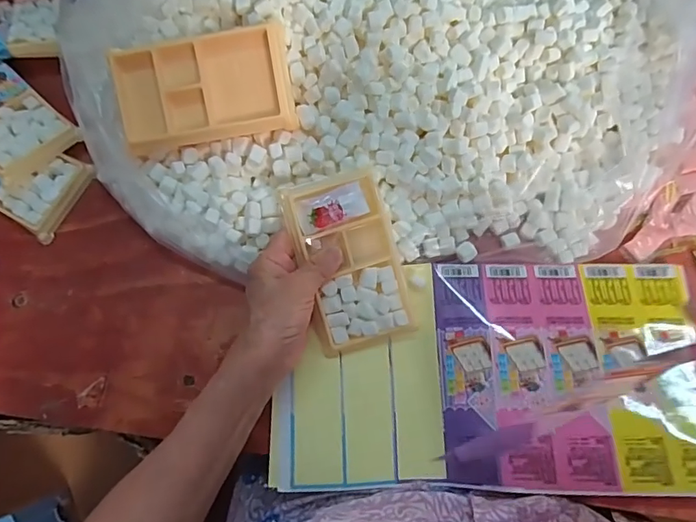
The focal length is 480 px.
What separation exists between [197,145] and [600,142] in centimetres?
34.0

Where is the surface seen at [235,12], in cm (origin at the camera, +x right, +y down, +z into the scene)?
(-9.3, -20.6, 39.4)

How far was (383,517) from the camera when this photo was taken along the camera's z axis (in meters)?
0.291

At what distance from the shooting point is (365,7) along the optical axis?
0.386 meters

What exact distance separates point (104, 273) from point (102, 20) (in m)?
0.210

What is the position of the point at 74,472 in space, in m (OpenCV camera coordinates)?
(-0.410, 0.318, 0.714)

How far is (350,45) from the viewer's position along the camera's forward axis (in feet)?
1.257

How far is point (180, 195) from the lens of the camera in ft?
1.285

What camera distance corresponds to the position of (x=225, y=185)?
38.9 centimetres

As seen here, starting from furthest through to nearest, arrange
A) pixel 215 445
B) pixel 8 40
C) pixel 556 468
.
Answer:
pixel 8 40 → pixel 556 468 → pixel 215 445

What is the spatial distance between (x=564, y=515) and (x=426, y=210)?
9.69 inches

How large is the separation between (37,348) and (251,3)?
33.1cm

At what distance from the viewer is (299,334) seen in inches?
13.04

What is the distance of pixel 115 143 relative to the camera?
37.4 cm

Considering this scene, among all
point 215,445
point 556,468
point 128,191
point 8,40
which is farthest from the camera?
point 8,40

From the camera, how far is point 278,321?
322 mm

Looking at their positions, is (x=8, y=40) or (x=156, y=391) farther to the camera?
(x=8, y=40)

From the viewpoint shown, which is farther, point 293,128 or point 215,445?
point 293,128

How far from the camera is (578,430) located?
34.9cm

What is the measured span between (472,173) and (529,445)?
8.44 inches

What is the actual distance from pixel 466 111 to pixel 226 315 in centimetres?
25.9

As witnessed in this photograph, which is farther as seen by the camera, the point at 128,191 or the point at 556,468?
the point at 128,191

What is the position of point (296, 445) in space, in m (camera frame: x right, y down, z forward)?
(-0.041, 0.145, 0.374)
